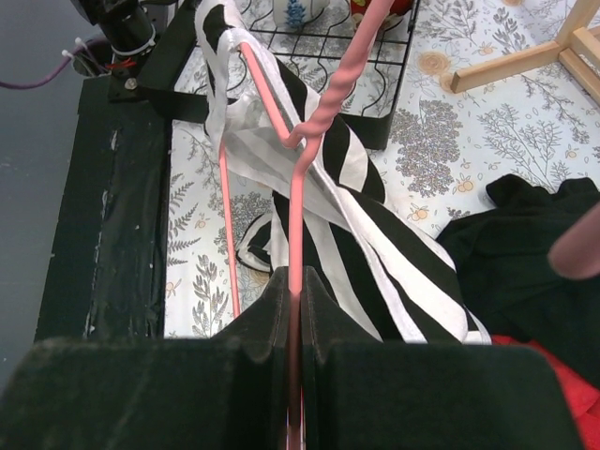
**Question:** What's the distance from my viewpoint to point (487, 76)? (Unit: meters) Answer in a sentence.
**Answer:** Measured from the camera, point (487, 76) is 0.427 m away.

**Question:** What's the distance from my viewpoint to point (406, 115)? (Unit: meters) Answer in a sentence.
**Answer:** Measured from the camera, point (406, 115) is 0.430 m away.

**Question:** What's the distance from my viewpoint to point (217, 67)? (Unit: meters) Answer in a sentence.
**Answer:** Measured from the camera, point (217, 67) is 0.181 m away.

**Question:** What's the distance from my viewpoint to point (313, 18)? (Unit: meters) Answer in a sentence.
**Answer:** Measured from the camera, point (313, 18) is 0.477 m away.

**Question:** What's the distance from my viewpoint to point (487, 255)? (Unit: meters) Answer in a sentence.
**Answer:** Measured from the camera, point (487, 255) is 0.318 m away.

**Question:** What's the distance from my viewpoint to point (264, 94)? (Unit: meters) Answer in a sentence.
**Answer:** Measured from the camera, point (264, 94) is 0.138 m away.

